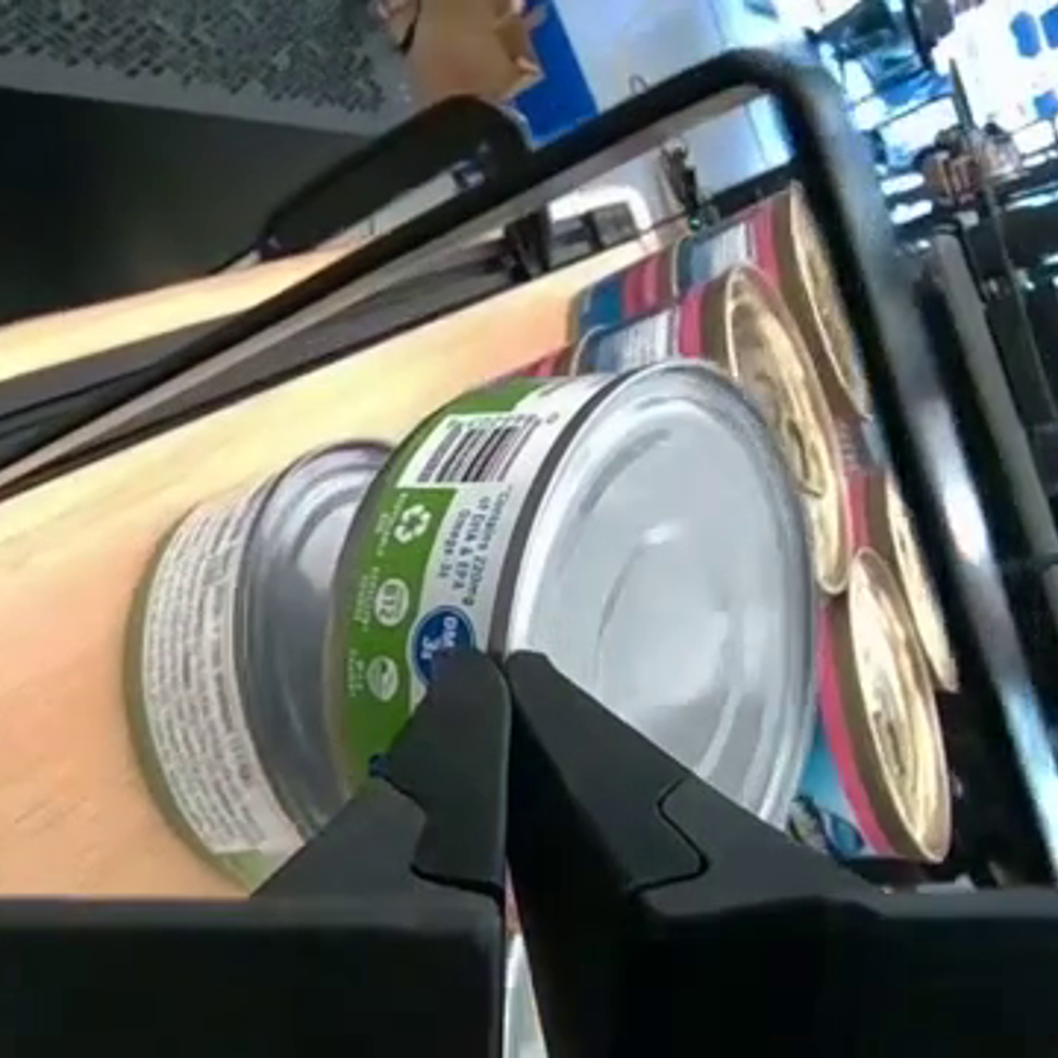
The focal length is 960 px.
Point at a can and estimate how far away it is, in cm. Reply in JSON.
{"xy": [224, 671], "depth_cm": 15.1}
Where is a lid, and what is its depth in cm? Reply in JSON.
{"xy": [310, 504], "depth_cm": 16.7}
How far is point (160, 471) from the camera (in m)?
0.187
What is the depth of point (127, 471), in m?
0.180
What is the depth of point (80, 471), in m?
0.172
